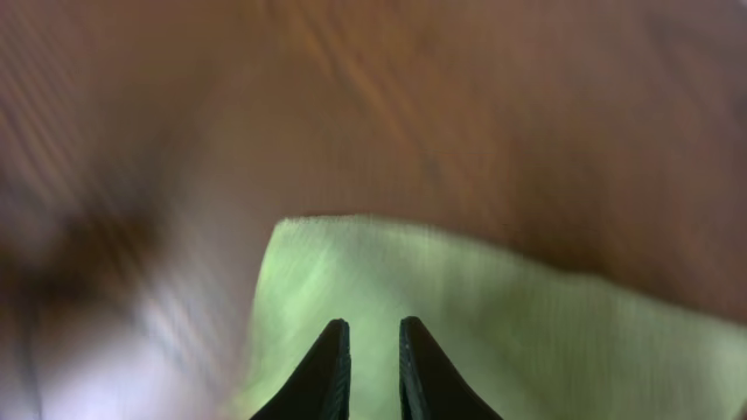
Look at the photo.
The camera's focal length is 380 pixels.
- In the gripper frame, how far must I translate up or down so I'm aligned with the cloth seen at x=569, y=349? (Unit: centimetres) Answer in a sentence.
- For the arm to point straight at the cloth seen at x=569, y=349, its up/down shift in the gripper frame is 10.9cm down.
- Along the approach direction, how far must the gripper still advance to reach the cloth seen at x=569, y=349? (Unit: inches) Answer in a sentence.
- Measured along the approach axis, the fingertips are short of the cloth seen at x=569, y=349 by 4.3in.
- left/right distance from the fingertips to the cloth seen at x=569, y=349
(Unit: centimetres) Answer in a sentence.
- Seen from the wrist camera, the cloth seen at x=569, y=349 is offset from the fingertips by 12.5cm right.
